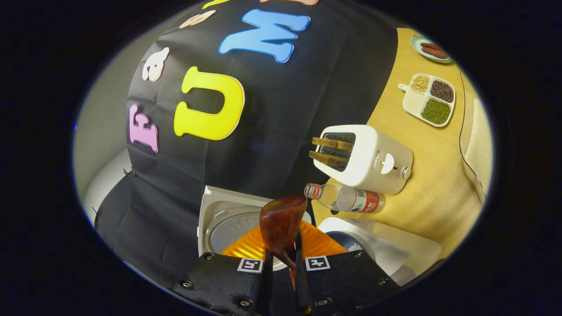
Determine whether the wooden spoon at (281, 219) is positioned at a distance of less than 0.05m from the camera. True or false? false
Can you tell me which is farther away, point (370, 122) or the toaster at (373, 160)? point (370, 122)
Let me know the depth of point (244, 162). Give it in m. 0.547
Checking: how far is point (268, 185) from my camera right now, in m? 0.598
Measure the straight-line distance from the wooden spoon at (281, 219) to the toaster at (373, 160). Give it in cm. 18.1
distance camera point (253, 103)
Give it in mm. 435
